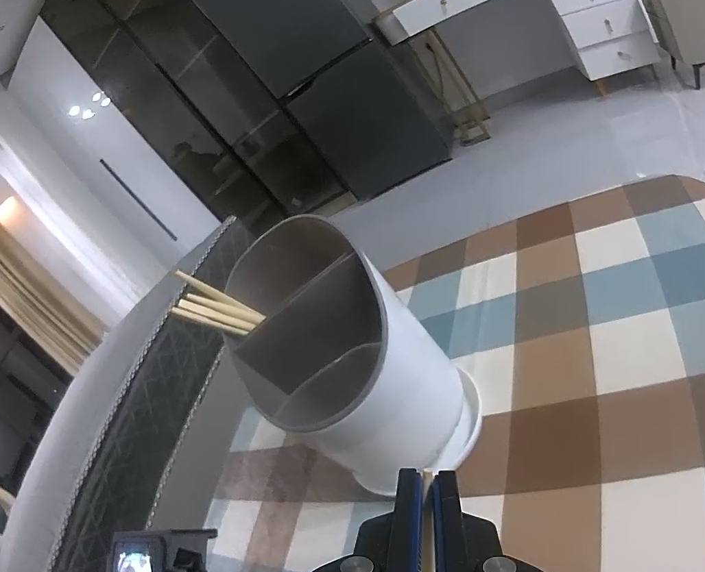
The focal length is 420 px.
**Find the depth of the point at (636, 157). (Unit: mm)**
About 995 mm

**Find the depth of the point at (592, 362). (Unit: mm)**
About 253 mm

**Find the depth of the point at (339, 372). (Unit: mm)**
About 236 mm

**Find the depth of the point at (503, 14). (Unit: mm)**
About 1694 mm

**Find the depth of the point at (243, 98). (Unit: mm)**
About 1862 mm

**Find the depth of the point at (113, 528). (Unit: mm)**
About 633 mm

